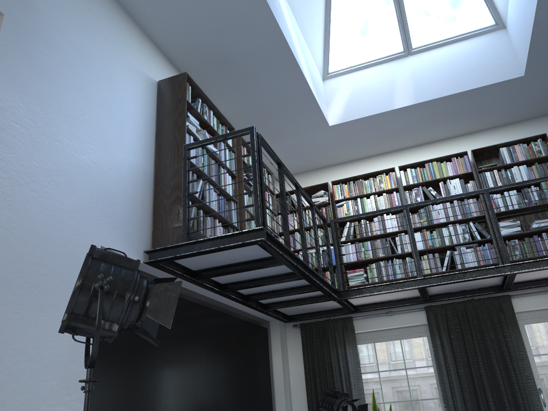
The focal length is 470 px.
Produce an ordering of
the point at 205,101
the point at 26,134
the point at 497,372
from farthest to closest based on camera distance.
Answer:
the point at 497,372, the point at 205,101, the point at 26,134

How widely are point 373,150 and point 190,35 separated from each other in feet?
10.4

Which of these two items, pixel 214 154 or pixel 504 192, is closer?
pixel 214 154

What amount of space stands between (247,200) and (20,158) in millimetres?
2667

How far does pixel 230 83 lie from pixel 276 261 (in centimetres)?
211

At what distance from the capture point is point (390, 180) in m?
6.14

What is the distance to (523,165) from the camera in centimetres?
574

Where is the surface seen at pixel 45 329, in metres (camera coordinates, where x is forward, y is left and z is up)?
(2.50, 1.20, -0.75)

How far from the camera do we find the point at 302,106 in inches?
215

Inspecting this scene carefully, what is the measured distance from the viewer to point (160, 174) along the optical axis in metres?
3.84

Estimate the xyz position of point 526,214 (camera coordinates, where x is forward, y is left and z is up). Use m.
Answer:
(5.62, -2.99, -0.33)

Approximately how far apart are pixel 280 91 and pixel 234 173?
1100mm

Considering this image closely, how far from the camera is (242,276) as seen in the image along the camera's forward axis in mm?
4269

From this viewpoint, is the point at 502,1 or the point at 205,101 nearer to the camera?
the point at 205,101

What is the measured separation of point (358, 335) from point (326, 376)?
647 mm

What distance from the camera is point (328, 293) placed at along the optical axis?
4.80 meters

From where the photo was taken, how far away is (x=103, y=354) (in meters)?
3.04

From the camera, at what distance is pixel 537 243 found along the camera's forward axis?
207 inches

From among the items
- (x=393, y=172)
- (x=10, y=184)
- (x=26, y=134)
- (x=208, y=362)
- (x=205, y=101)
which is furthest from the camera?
(x=393, y=172)

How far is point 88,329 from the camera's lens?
6.29ft

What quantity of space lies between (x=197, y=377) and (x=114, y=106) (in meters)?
2.35

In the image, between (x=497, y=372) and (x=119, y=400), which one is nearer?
(x=119, y=400)

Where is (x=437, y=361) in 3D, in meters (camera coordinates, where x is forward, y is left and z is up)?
(5.32, -1.83, -1.96)
